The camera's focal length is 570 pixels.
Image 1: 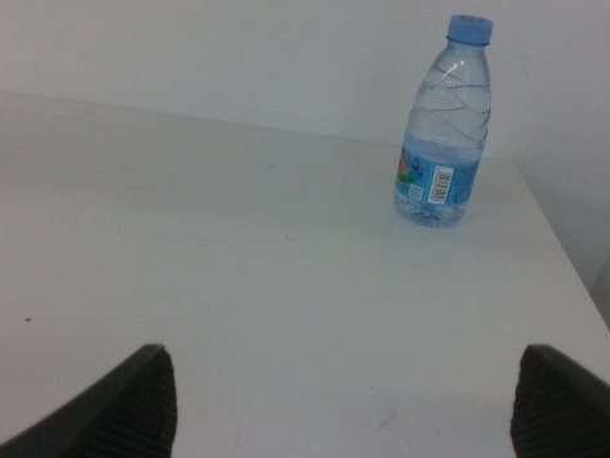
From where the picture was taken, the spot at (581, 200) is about 657 millimetres away.
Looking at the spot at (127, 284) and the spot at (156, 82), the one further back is the spot at (156, 82).
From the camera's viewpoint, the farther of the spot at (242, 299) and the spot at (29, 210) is the spot at (29, 210).
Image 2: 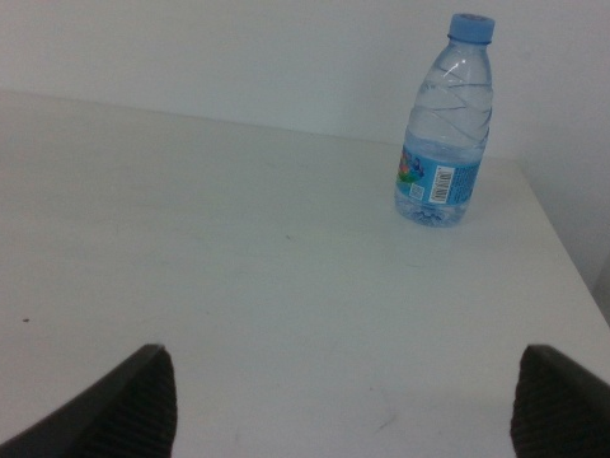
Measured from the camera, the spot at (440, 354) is 353 millimetres away.
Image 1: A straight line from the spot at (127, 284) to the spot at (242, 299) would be 75 millimetres long.
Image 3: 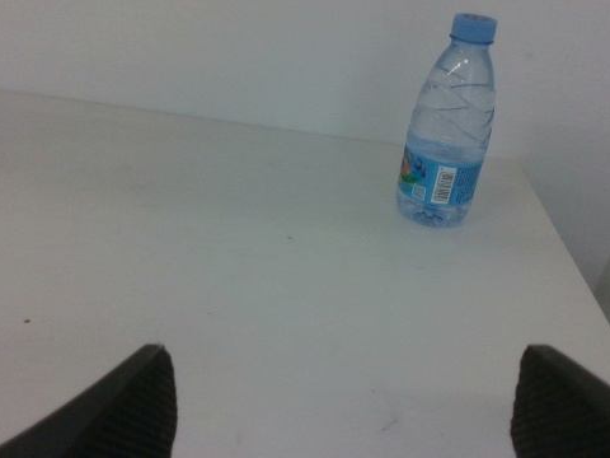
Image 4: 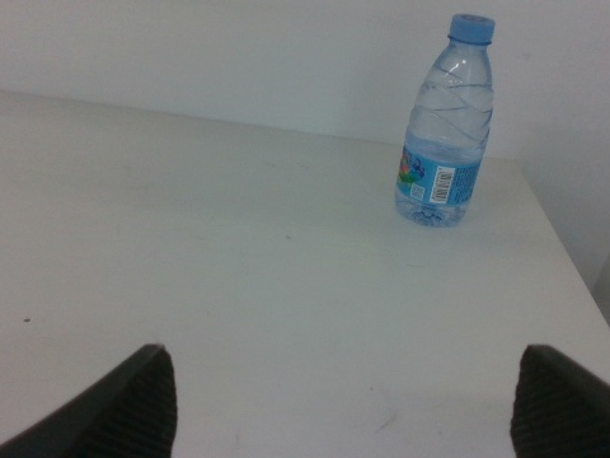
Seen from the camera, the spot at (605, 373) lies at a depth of 351 millimetres.
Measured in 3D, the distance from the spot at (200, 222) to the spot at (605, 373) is 300 millimetres.
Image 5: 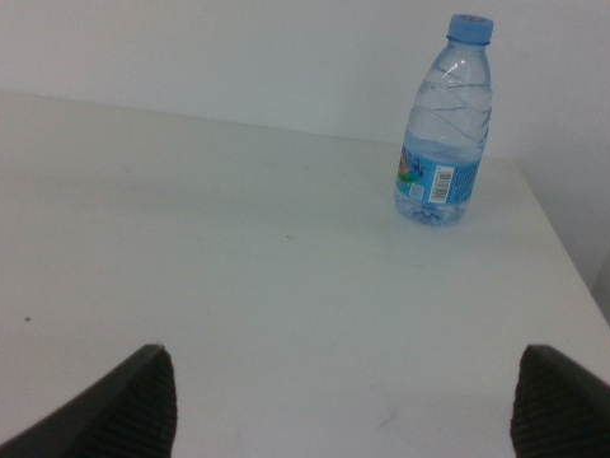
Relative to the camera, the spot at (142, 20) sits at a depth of 586 millimetres.
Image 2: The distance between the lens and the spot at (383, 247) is 454 millimetres.
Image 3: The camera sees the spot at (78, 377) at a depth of 309 millimetres.
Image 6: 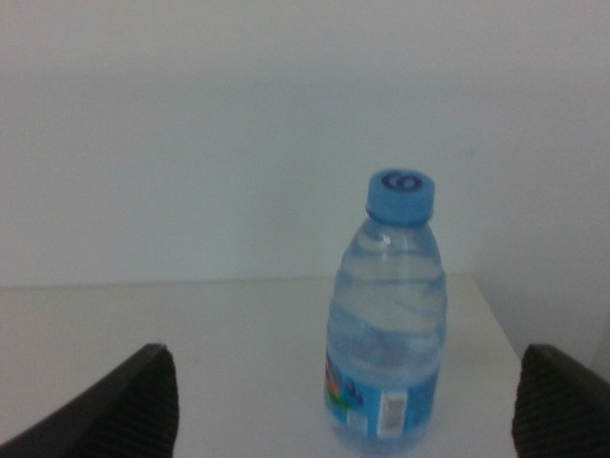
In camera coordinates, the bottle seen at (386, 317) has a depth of 289 millimetres.
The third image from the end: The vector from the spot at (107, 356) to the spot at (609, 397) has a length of 286 millimetres.
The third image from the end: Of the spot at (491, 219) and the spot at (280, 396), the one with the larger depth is the spot at (491, 219).
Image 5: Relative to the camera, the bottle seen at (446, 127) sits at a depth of 445 millimetres.
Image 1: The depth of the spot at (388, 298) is 398 millimetres.
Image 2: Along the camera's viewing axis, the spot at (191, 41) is 592 millimetres out.
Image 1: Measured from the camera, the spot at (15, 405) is 292 millimetres away.
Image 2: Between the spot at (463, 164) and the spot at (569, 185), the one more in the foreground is the spot at (463, 164).
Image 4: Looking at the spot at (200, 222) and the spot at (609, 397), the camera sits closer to the spot at (609, 397).
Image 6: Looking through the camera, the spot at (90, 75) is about 377 millimetres away.
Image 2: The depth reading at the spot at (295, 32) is 581 millimetres.
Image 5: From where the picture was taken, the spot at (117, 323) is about 348 millimetres away.
